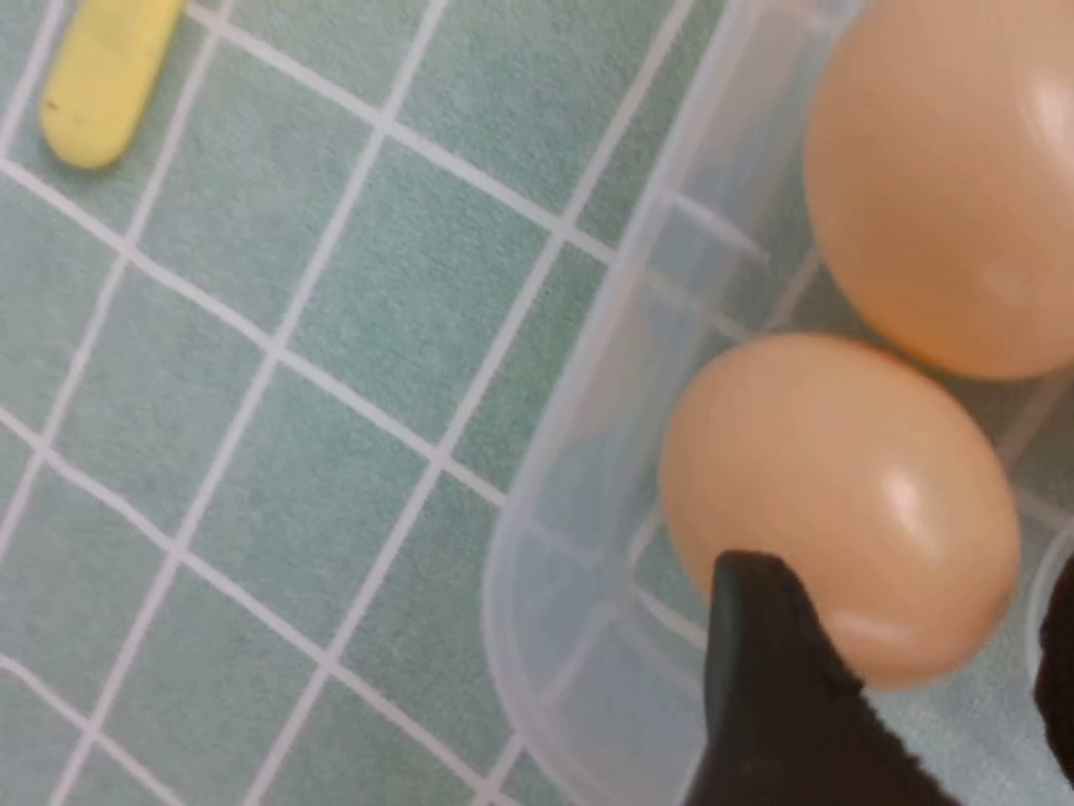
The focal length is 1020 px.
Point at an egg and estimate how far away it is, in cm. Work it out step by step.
Pixel: (818, 454)
Edges: (677, 408), (1013, 592)
Size in the image = √((1013 − 677)² + (592 − 408)²) = 383 px
Actual size ≈ 4.5 cm
Distance from the camera = focal length × actual size / size in the image = 1020 × 4.5 / 383 = 12.0 cm
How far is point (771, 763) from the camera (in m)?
0.069
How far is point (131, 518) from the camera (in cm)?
20.6
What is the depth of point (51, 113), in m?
0.194
